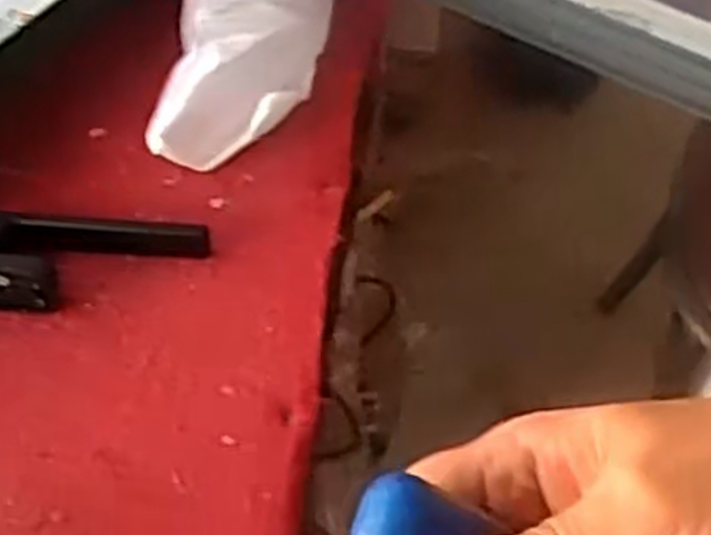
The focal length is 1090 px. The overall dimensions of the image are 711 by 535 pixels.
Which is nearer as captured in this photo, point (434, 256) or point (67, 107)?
point (67, 107)

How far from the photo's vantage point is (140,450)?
555 millimetres

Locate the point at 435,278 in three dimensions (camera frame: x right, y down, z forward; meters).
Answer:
(0.123, 0.017, 1.667)

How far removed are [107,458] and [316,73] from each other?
30.3 cm

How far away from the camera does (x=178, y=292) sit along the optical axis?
623mm

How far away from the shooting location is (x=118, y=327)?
60.4 cm

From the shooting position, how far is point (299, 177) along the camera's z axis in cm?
68.6

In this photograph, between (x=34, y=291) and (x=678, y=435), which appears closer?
(x=678, y=435)

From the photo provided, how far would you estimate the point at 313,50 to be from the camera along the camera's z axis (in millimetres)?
727

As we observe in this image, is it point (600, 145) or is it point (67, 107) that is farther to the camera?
point (600, 145)

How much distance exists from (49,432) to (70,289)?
0.093 metres

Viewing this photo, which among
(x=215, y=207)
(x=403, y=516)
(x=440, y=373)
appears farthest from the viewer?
(x=440, y=373)

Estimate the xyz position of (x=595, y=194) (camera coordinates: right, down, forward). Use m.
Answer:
(0.372, -0.112, 1.693)

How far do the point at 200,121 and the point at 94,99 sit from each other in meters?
0.080

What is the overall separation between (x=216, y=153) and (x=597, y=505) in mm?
441

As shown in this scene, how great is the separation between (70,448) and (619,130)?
53.67 inches

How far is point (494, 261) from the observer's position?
1.683 meters

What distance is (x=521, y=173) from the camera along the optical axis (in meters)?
1.767

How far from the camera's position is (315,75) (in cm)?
72.7

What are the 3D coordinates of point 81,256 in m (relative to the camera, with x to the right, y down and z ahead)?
(-0.159, -0.006, 0.631)

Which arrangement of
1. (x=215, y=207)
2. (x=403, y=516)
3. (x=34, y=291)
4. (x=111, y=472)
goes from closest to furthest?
(x=403, y=516), (x=111, y=472), (x=34, y=291), (x=215, y=207)

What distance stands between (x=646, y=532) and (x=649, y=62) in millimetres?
518

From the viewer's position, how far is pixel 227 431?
563mm
